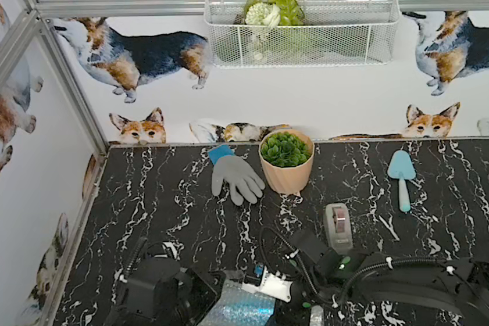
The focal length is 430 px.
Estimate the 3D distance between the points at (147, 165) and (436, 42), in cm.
82.2
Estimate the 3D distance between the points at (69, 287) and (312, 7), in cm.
81.5
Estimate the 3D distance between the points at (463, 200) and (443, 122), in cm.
26.4
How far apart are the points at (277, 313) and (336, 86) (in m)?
0.634
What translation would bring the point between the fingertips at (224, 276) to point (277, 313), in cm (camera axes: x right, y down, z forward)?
9.6, 6.3, -1.3
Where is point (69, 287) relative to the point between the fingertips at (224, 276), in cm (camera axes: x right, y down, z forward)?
-37.3, 6.6, 18.1
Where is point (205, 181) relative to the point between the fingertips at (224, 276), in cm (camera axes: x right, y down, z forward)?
-10.8, -17.0, 37.1
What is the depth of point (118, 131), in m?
1.247
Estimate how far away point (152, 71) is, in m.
1.098
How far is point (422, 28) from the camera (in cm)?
103.0
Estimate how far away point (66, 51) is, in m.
1.041
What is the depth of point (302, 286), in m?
0.769
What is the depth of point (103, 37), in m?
1.021
